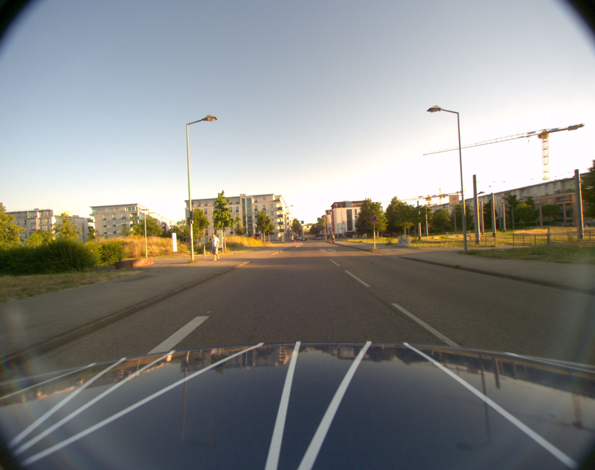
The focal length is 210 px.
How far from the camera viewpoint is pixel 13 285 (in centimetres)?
751

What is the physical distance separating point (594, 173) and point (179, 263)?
40790 millimetres

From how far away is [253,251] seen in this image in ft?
71.8

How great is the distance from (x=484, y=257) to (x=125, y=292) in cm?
1574

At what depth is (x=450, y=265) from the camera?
32.4ft

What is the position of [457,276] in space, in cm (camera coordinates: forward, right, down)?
(794, 603, 148)

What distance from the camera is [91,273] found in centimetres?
1001

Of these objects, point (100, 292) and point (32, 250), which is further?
point (32, 250)

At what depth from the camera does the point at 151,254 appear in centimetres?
2021

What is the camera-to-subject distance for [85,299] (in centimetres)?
563

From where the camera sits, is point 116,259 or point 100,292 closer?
point 100,292

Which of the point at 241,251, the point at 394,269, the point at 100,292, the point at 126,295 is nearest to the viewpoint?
the point at 126,295

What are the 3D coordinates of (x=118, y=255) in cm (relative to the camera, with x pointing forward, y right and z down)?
(1282, -1106, 109)

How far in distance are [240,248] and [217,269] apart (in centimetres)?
1874

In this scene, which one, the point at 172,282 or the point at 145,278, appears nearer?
the point at 172,282

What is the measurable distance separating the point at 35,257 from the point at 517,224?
11420 cm

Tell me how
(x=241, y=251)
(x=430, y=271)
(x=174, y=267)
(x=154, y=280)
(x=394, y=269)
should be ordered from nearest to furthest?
(x=154, y=280), (x=430, y=271), (x=394, y=269), (x=174, y=267), (x=241, y=251)

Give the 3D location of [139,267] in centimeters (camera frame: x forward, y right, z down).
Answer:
(1137, -865, 162)

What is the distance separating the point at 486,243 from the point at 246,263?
2239 centimetres

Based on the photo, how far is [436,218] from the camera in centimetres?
5661

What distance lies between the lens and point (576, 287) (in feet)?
18.3

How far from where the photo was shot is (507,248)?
15428 mm

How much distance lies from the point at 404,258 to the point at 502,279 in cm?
692
